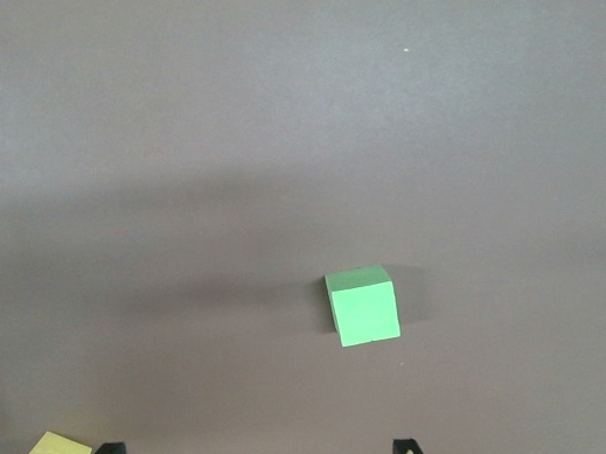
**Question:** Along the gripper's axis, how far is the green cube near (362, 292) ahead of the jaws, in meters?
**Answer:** 0.274 m

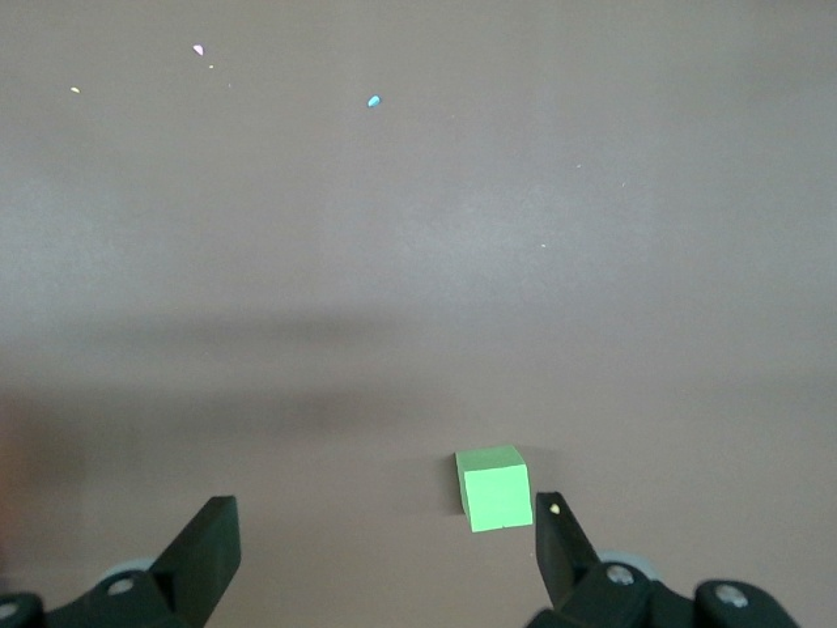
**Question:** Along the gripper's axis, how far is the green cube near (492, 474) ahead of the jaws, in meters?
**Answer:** 0.296 m

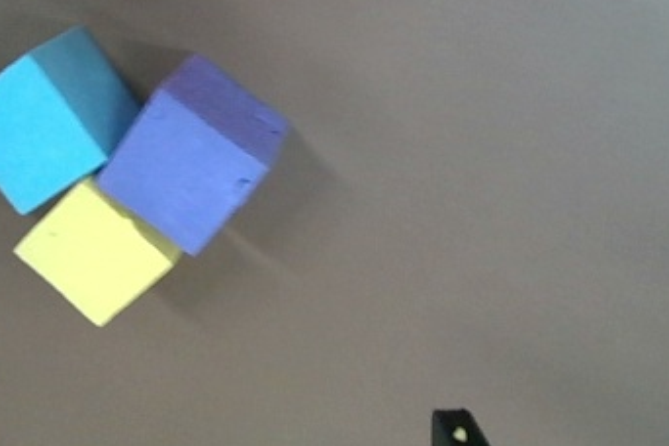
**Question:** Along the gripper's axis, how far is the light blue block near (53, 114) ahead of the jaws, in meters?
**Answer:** 0.192 m

